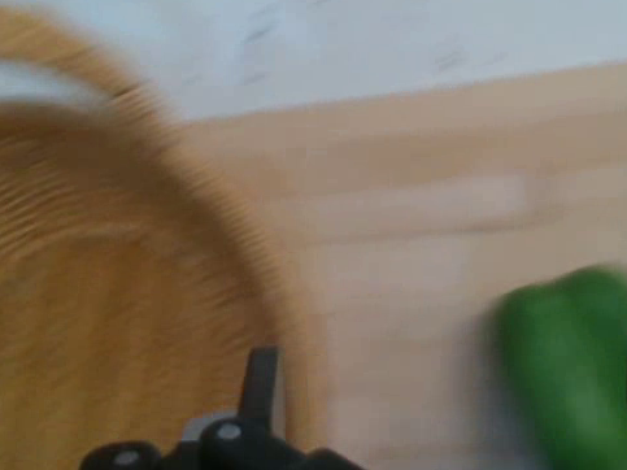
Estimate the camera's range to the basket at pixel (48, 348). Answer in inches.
About 14.7 in.
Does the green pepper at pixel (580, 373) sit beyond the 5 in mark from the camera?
Yes.
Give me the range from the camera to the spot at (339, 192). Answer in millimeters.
About 355 mm.
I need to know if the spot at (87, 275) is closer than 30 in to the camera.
Yes.
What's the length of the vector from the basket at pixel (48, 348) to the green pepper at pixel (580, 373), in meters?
About 0.241 m.
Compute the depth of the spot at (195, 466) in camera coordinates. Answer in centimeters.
About 12.6 cm.
